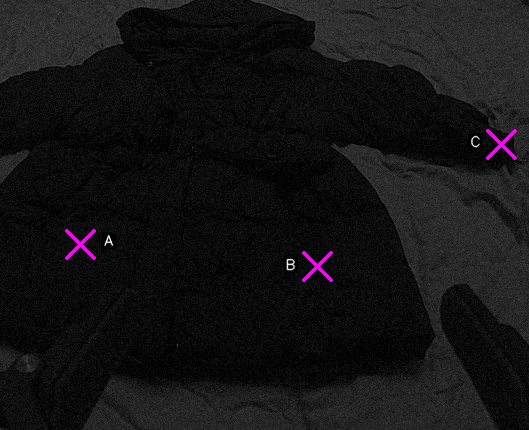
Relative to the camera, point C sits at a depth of 55 centimetres.
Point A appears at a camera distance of 40 centimetres.
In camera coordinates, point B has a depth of 44 centimetres.
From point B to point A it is 30 centimetres.
